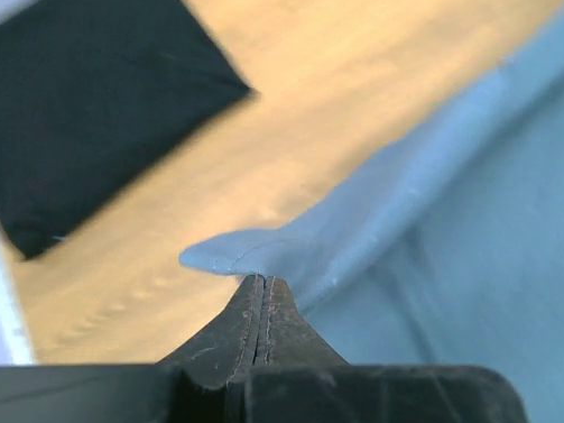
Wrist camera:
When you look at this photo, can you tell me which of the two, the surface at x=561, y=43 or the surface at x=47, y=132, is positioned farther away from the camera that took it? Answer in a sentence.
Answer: The surface at x=47, y=132 is deeper.
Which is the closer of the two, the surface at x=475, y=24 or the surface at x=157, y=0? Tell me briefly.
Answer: Closer: the surface at x=475, y=24
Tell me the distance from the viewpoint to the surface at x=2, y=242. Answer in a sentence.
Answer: Its depth is about 16.7 in.
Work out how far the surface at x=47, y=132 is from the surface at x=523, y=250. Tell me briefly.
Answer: 16.6 in
